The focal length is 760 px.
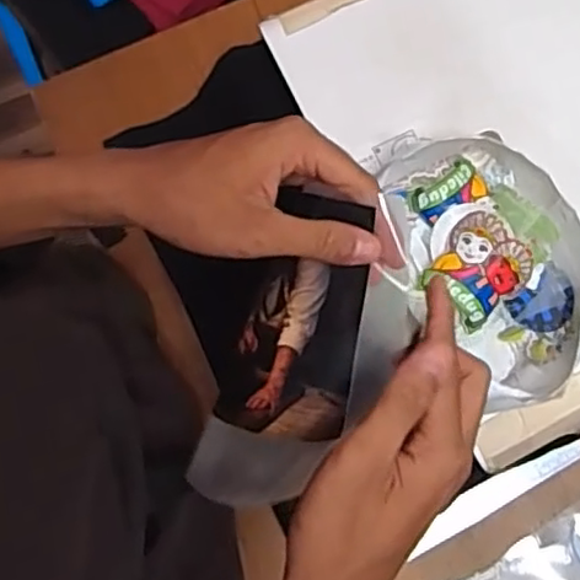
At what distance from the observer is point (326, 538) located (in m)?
0.34

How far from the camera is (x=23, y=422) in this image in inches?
15.32

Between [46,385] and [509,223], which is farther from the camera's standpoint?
[509,223]

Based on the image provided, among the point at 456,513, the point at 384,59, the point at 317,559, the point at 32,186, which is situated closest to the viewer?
the point at 317,559

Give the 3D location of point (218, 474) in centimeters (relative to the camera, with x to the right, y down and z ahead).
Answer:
(-3.6, 9.8, 44.5)

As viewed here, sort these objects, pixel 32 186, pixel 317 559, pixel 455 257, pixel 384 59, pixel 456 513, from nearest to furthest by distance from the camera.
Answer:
pixel 317 559 → pixel 32 186 → pixel 455 257 → pixel 384 59 → pixel 456 513

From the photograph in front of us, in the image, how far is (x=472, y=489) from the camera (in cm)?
70.2

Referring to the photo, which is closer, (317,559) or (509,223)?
(317,559)

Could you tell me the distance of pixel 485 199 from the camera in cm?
55.1

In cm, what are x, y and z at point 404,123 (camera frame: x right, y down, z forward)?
(9.2, -13.4, 58.7)

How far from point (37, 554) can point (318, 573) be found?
129mm

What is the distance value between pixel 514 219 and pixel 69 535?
342 mm

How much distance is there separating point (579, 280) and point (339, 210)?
232mm

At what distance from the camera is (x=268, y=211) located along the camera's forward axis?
382 millimetres

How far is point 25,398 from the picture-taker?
39.1cm

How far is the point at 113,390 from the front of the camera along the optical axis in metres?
0.46

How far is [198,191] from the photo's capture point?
0.38 m

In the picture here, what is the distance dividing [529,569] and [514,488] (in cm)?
7.0

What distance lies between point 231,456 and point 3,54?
161.6cm

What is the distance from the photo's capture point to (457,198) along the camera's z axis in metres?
0.55

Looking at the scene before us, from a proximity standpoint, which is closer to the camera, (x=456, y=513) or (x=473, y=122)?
(x=473, y=122)

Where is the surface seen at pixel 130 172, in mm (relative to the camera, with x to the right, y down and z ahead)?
(-74, -58, 378)

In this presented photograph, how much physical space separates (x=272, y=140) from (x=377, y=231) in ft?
0.23
